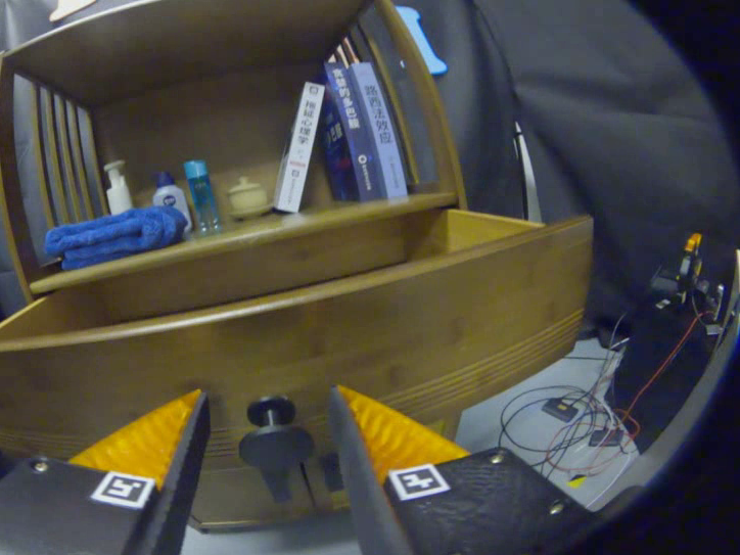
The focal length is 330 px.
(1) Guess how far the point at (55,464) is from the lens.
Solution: 4.4 cm.
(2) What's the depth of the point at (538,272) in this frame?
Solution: 21.9 cm.
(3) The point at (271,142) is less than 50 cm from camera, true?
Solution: No.
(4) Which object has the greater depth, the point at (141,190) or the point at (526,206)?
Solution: The point at (526,206).
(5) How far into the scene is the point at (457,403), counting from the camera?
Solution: 22.0 cm.
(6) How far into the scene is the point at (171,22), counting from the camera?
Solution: 27.4 cm.
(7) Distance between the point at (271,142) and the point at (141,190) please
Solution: 29.2 cm.
